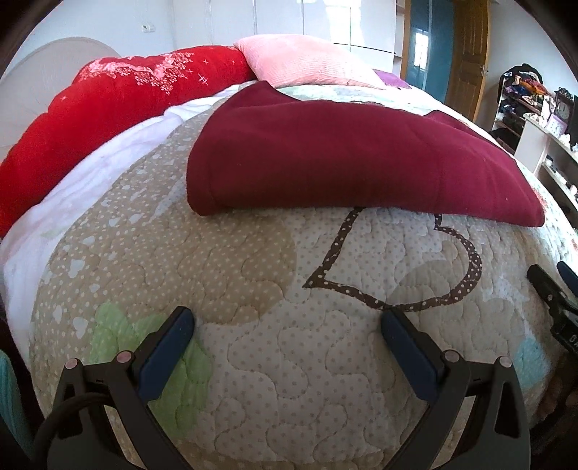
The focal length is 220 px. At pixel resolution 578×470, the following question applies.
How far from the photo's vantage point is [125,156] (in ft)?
0.80

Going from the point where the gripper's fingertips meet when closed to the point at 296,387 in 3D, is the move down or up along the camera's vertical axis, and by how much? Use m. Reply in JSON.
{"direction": "down", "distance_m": 0.028}

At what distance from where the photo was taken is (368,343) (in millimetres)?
93

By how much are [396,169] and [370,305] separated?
3.49 inches

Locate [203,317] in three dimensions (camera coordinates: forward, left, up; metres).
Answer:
(0.102, 0.042, -0.037)

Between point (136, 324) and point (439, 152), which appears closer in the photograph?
point (136, 324)

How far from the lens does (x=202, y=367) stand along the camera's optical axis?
0.284 ft

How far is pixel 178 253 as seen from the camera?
0.13 meters

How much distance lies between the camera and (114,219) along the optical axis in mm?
145

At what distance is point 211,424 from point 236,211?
0.13 metres

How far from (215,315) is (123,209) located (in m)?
0.14

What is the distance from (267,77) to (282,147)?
0.49 m

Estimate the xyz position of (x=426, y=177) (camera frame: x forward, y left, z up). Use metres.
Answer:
(0.128, -0.096, 0.046)

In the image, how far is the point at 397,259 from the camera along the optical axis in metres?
0.12

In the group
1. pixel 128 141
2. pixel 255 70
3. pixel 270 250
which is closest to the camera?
pixel 270 250

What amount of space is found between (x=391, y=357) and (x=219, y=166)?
14.7 cm

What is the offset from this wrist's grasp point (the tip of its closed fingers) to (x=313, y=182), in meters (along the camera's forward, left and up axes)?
(0.000, -0.016, 0.072)

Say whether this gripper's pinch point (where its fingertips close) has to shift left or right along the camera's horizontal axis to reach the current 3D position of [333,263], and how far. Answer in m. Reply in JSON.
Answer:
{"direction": "right", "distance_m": 0.025}

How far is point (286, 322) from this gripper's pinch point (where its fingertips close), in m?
0.03

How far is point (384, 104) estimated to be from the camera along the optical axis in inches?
14.98

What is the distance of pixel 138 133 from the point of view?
30.3cm

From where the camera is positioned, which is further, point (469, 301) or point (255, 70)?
point (255, 70)

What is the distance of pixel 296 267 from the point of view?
11.9 cm

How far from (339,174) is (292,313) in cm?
8.5

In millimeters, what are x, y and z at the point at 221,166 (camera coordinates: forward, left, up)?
(132, 43, 50)

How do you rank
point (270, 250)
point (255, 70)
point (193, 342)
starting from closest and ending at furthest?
1. point (193, 342)
2. point (270, 250)
3. point (255, 70)

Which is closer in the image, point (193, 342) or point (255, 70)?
point (193, 342)
